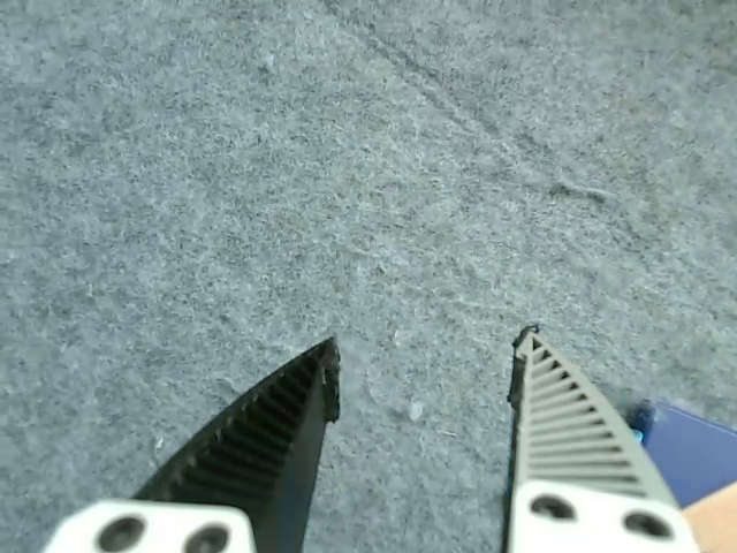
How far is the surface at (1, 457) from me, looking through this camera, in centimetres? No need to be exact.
The camera is 16cm from the surface at (1, 457).
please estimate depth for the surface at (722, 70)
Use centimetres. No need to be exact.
The camera is 20cm from the surface at (722, 70).
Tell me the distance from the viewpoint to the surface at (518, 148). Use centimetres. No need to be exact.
19cm from the camera.
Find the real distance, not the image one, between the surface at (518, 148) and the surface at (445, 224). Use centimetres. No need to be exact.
Close to 4cm.
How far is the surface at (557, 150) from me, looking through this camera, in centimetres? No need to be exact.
19cm from the camera.
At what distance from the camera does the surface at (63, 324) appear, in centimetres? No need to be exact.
Maybe 17cm.
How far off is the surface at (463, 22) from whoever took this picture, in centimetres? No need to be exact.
19cm.
